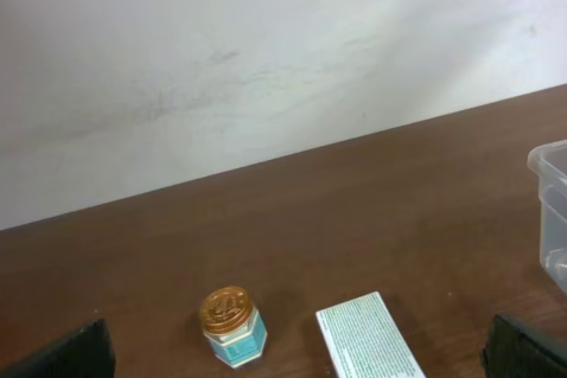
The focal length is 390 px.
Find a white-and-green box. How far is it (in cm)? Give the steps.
Position in the image: (378, 366)
Opposite edges: (338, 377), (411, 351)
Apparent span = √((411 − 338)² + (377 − 351)²) = 77 px
Real span ≈ 4.8 cm
Distance from the camera = focal length × real span / apparent span = 390 × 4.8 / 77 = 24.3 cm
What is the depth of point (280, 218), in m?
0.470
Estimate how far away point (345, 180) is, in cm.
51.2
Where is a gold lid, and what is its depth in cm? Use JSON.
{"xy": [233, 325], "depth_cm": 27.5}
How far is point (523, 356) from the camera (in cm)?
7.9
